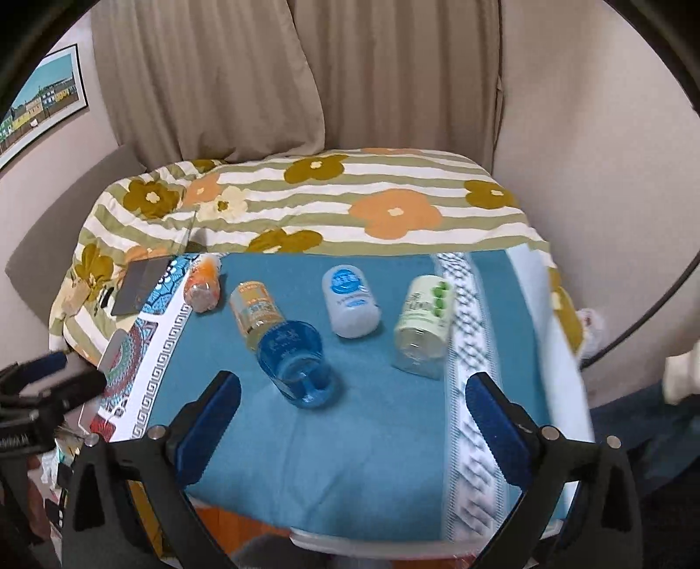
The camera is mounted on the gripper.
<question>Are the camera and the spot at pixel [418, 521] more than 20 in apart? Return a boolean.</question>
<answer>False</answer>
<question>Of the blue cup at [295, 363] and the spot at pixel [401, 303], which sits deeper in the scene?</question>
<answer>The spot at pixel [401, 303].</answer>
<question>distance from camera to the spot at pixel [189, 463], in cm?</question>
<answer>Approximately 6 cm.</answer>
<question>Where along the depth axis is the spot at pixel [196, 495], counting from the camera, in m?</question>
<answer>Approximately 0.21 m.</answer>
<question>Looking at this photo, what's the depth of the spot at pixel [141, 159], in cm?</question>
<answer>Approximately 113 cm.</answer>
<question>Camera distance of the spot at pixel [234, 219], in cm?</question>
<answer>Approximately 91 cm.</answer>
